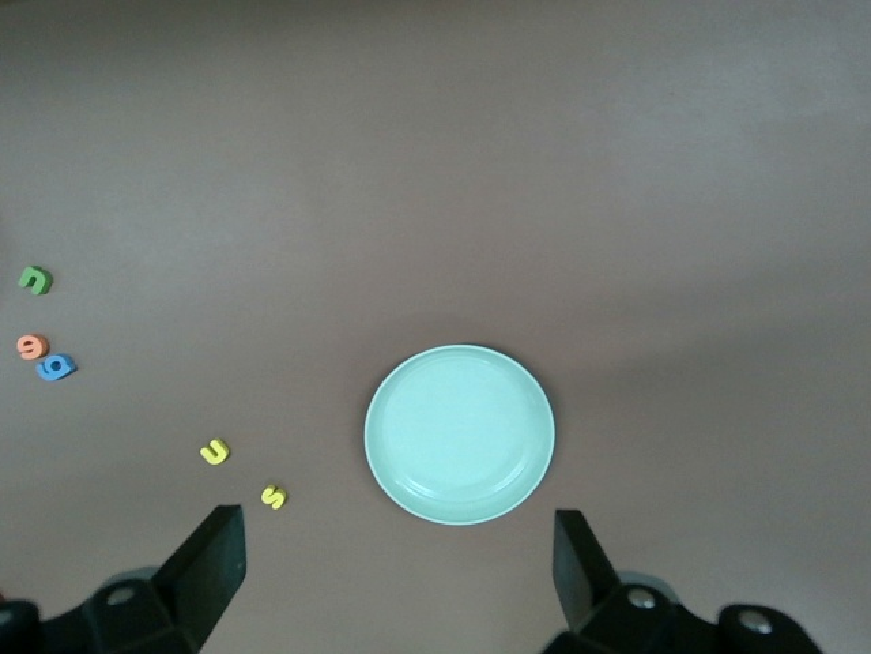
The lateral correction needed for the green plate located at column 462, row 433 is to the right.
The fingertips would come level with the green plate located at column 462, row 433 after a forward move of 0.396 m.
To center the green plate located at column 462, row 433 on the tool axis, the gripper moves 0.040 m right and 0.100 m down.
